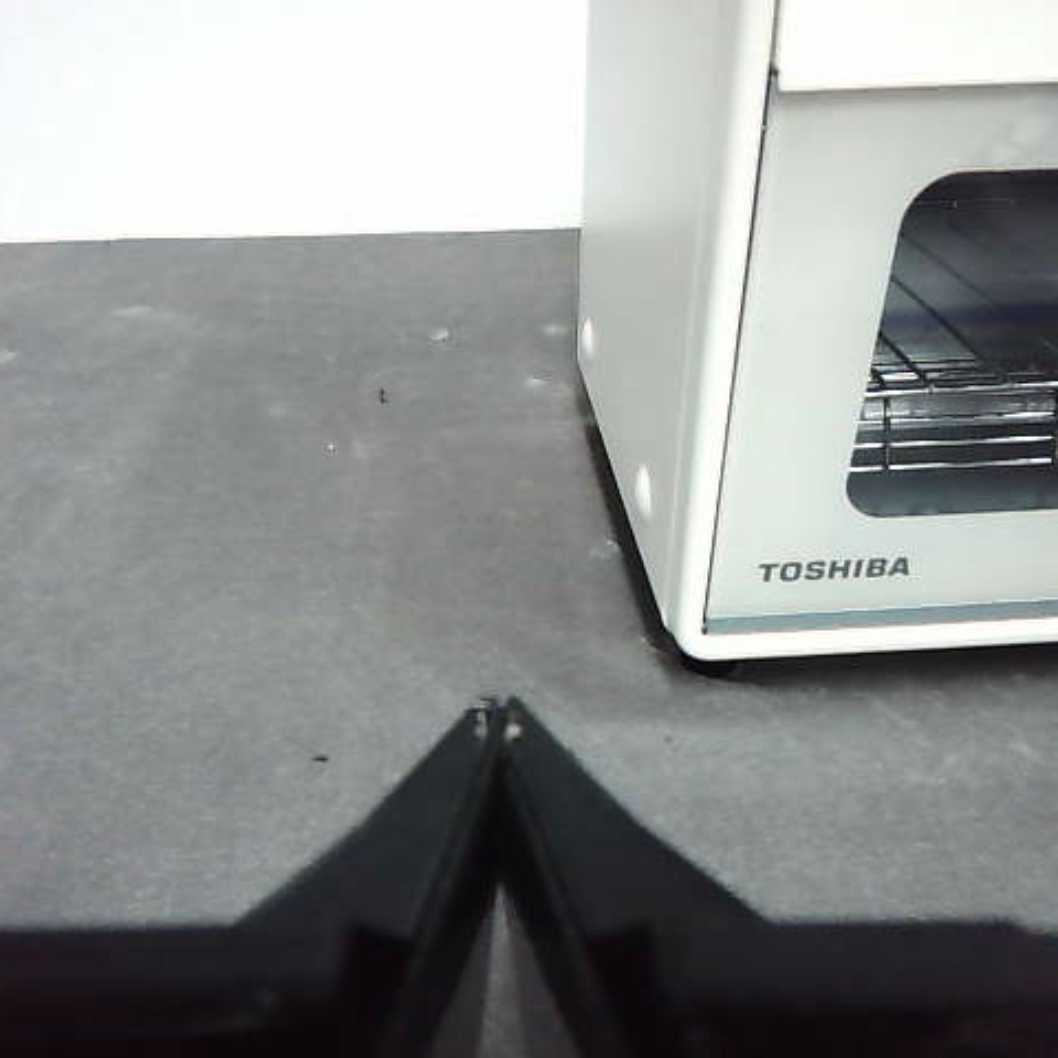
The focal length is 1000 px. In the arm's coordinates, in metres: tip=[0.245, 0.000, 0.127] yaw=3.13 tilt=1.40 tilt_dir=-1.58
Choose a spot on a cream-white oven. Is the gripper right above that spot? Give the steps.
Cream-white oven: at (884, 281)
Spot straight below the gripper: below the picture
Error right in the picture ≈ 0.086 m
Error up in the picture ≈ 0.132 m
Picture right, in the arm's axes = (cos(yaw), sin(yaw)) = (cos(3.13), sin(3.13)) = (-1.000, 0.012)
Picture up, in the arm's axes = (-sin(yaw), cos(yaw)) = (-0.012, -1.000)
Move = error right × picture right + error up × picture up = 0.086 × (-1.000, 0.012) + 0.132 × (-0.012, -1.000) = (-0.088, -0.131) m
New position = tip + move = (0.245, 0.000) + (-0.088, -0.131) = (0.157, -0.131) m
Distance to move = √((-0.088)² + (-0.131)²) = 0.158 m
Lined up (within 0.02 m)? 0.158 ≥ 0.02, so no
